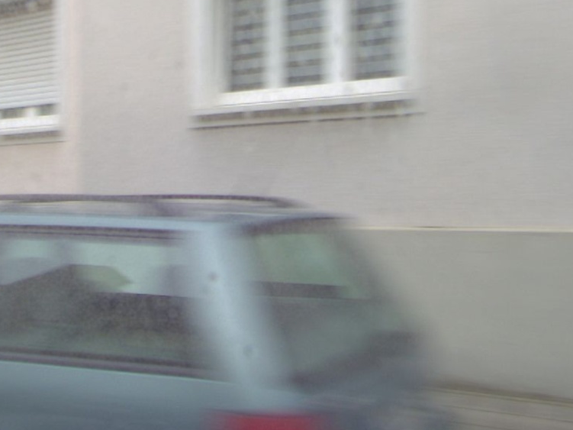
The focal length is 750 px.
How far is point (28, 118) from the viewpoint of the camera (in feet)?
26.0

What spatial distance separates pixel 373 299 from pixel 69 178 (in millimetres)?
5222

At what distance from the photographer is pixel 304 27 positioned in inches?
246

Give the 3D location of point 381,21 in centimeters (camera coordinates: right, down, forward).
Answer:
(72, -148, 608)

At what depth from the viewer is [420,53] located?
18.3 feet

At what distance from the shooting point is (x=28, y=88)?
25.8ft

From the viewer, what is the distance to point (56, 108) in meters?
7.81

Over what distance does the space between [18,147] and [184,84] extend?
244 cm

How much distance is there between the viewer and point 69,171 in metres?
7.41

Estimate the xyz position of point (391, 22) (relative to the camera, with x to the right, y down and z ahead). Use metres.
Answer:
(0.80, -1.46, 6.07)

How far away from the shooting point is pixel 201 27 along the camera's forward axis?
631 cm

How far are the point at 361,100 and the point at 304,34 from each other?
764 mm

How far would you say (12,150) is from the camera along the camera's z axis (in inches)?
305

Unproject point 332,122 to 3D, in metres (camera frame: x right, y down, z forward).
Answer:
(0.33, -0.68, 5.85)

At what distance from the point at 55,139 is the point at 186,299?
483 cm

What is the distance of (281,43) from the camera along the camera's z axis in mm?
6225
